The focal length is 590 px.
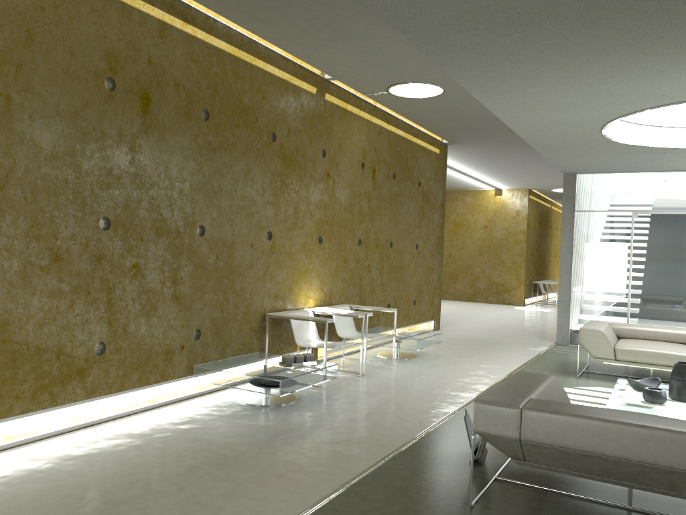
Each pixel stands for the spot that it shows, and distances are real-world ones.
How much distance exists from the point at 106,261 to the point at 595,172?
7.49m

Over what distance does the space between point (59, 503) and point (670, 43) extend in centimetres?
437

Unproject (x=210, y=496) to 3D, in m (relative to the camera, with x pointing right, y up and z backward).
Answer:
(-0.70, -1.26, -3.14)

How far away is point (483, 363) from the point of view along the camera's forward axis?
7.40 metres

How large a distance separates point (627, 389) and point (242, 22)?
4.72 m

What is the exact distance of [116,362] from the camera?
4416 millimetres

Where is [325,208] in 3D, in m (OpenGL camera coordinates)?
(-0.21, 0.58, -6.97)

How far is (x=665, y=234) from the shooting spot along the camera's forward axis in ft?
28.5

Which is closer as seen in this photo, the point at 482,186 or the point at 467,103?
the point at 467,103

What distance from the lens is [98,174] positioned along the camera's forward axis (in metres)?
4.20

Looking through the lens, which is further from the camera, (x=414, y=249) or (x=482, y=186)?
(x=482, y=186)

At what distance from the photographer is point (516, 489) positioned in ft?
11.2

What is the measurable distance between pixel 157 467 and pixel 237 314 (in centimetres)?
222

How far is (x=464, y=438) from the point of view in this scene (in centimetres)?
433

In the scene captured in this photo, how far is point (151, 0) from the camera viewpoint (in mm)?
4558

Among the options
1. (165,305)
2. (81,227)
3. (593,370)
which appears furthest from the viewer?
(593,370)

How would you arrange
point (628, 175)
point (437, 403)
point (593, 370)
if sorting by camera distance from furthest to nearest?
point (628, 175), point (593, 370), point (437, 403)

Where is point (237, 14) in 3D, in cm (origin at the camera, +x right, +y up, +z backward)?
(-90, 207, -506)

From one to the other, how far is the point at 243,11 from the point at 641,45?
3.08m

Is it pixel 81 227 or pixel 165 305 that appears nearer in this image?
pixel 81 227

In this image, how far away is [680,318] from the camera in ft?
28.2

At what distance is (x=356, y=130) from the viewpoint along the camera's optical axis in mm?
7558

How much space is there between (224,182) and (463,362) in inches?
152
